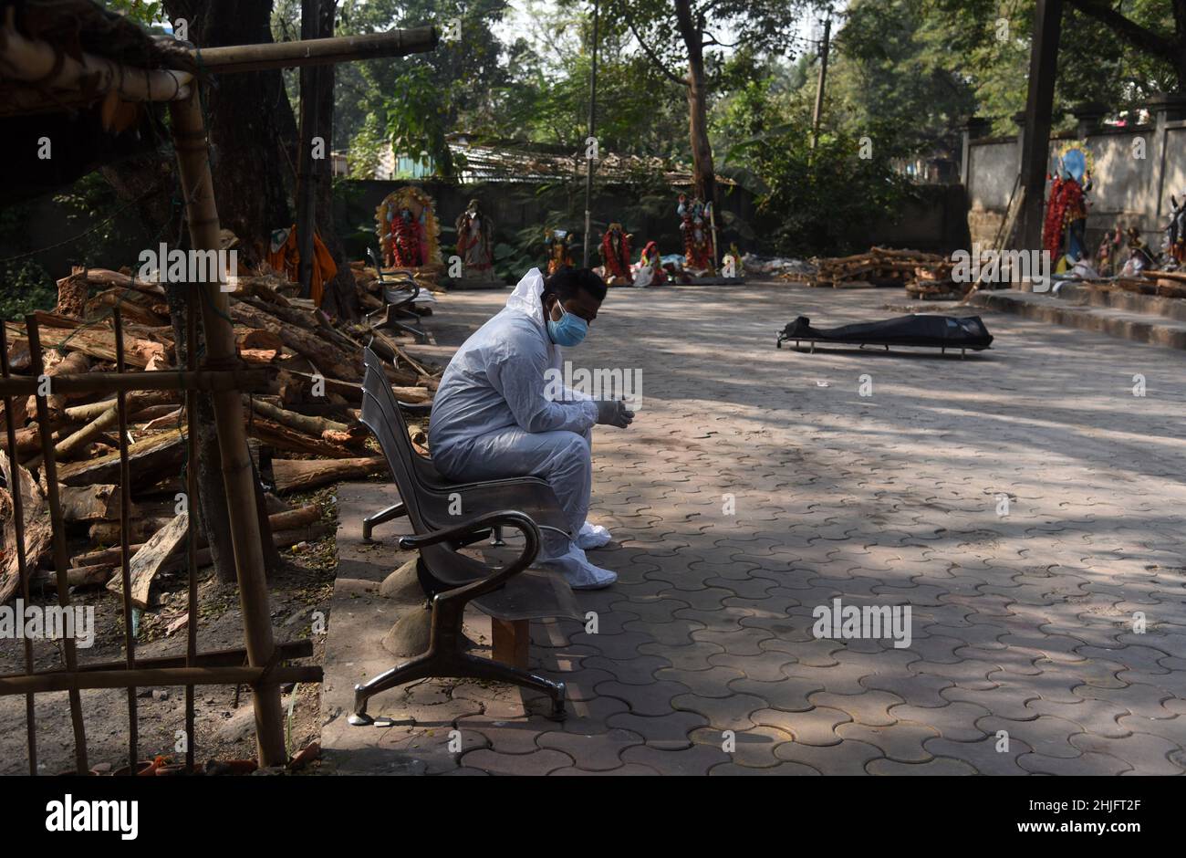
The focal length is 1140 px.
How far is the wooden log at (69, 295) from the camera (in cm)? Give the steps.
Opposite edges: (75, 266), (71, 317)
True size ≈ 37.9 cm
Apparent size = √((75 - 71)² + (317 - 266)²) = 51 px
Distance = focal length · true size / apparent size = 1140 · 37.9 / 51 = 847.2 cm
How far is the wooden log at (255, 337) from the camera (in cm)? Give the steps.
Opposite edges: (235, 338), (281, 340)
True size ≈ 31.7 cm
Apparent size = √((281 - 235)² + (340 - 338)²) = 46 px
Distance = focal length · true size / apparent size = 1140 · 31.7 / 46 = 785.6 cm
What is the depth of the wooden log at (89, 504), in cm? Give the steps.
Opposite edges: (59, 501), (120, 501)
True size ≈ 32.0 cm
Apparent size = 120 - 59 = 61 px
Distance = focal length · true size / apparent size = 1140 · 32.0 / 61 = 598.0 cm
